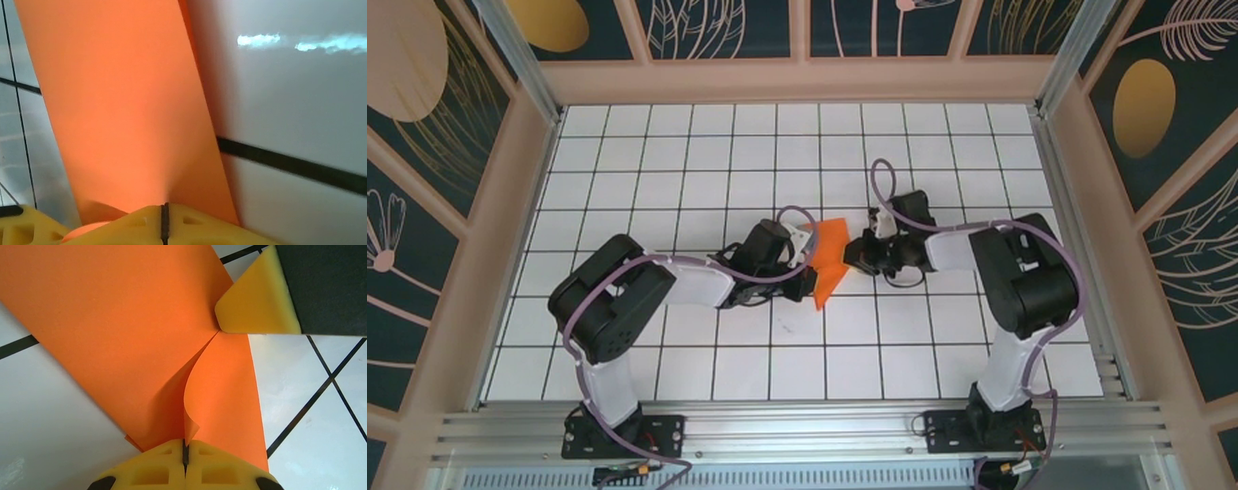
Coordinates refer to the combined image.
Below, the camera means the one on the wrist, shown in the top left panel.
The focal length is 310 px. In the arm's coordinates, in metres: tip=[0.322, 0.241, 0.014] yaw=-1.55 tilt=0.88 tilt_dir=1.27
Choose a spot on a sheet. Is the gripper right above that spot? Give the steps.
Sheet: pixel (119, 87)
Spot straight below the gripper: (175, 217)
Gap right in the image ≈ -0.022 m
Gap up in the image ≈ 0.038 m
Image right, in the arm's axes = (cos(yaw), sin(yaw)) = (cos(-1.55), sin(-1.55)) = (0.021, -1.000)
Image up, in the arm's axes = (-sin(yaw), cos(yaw)) = (1.000, 0.021)
Move = gap right × image right + gap up × image up = -0.022 × (0.021, -1.000) + 0.038 × (1.000, 0.021) = (0.038, 0.023) m
Goal = tip + move = (0.322, 0.241) + (0.038, 0.023) = (0.360, 0.264) m
Distance to move = √(0.038² + 0.023²) = 0.044 m
Lined up (within 0.02 m)? 0.044 ≥ 0.02, so no
